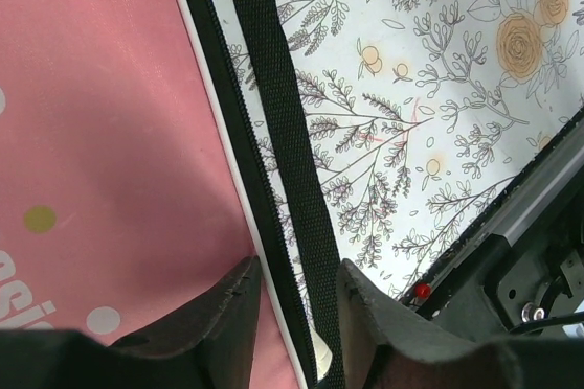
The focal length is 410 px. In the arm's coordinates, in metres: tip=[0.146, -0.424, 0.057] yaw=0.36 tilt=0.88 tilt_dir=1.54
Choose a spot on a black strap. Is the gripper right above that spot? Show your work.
Black strap: at (322, 283)
Spot straight below the gripper: (275, 258)
Offset right in the picture ≈ 0.032 m
Offset up in the picture ≈ -0.017 m
Picture right, in the arm's axes = (cos(yaw), sin(yaw)) = (cos(0.36), sin(0.36)) = (0.936, 0.352)
Picture up, in the arm's axes = (-sin(yaw), cos(yaw)) = (-0.352, 0.936)
Move = offset right * picture right + offset up * picture up = 0.032 * (0.936, 0.352) + (-0.017) * (-0.352, 0.936) = (0.036, -0.005) m
Target = tip + move = (0.146, -0.424) + (0.036, -0.005) = (0.182, -0.429) m
Length of the move = sqrt(0.036^2 + (-0.005)^2) = 0.036 m
Lined up (within 0.02 m)? 0.036 >= 0.02, so no
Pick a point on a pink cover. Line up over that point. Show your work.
Pink cover: at (104, 213)
Spot straight below the gripper: (275, 258)
Offset right in the picture ≈ -0.064 m
Offset up in the picture ≈ 0.019 m
Picture right, in the arm's axes = (cos(yaw), sin(yaw)) = (cos(0.36), sin(0.36)) = (0.936, 0.352)
Picture up, in the arm's axes = (-sin(yaw), cos(yaw)) = (-0.352, 0.936)
Move = offset right * picture right + offset up * picture up = -0.064 * (0.936, 0.352) + 0.019 * (-0.352, 0.936) = (-0.067, -0.005) m
Target = tip + move = (0.146, -0.424) + (-0.067, -0.005) = (0.079, -0.429) m
Length of the move = sqrt((-0.067)^2 + (-0.005)^2) = 0.067 m
Lined up before moving (within 0.02 m)? 0.067 >= 0.02, so no
